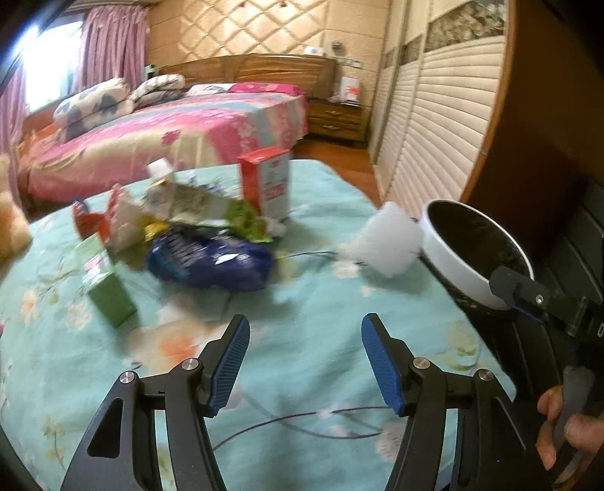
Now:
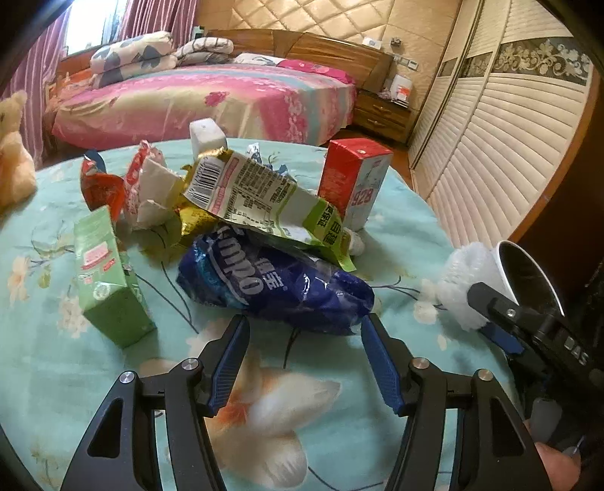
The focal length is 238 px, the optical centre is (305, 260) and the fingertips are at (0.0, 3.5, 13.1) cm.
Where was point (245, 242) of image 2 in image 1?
[184, 235]
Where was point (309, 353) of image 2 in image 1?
[241, 308]
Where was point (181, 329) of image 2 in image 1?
[154, 306]
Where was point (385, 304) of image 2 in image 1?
[304, 267]
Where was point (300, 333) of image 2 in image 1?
[235, 295]
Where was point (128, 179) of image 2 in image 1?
[108, 213]
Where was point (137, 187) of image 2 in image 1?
[115, 217]
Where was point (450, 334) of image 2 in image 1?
[374, 284]
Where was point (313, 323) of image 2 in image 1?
[233, 283]
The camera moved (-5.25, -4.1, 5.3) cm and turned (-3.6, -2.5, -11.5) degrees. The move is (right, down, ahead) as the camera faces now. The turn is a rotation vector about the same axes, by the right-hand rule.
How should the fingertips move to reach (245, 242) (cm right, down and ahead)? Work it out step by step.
Match in image 1: (184, 235)
Lens distortion: too large to triangulate
Depth by eye ≈ 12.3 cm
Right of the camera = (x - centre x) × depth / focal length = (245 - 305) × 12.3 / 238 = -3.1 cm
Down from the camera = (y - centre y) × depth / focal length = (242 - 260) × 12.3 / 238 = -0.9 cm
From the fingertips = (right, down, depth) - fingertips = (-3.1, -0.9, 12.3) - (0.0, 3.5, 13.1) = (-3.1, -4.4, -0.8) cm
Between the fingers? no
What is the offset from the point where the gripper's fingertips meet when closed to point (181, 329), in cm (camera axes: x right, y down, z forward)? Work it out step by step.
Match in image 1: (154, 306)
Lens distortion: too large to triangulate
Depth by eye ≈ 13.2 cm
Right of the camera ≈ -7.9 cm
Down from the camera ≈ 4.4 cm
From the fingertips = (right, down, depth) - fingertips = (-7.9, 4.4, 13.2) - (0.0, 3.5, 13.1) = (-7.9, 0.9, 0.1) cm
Between the fingers? no
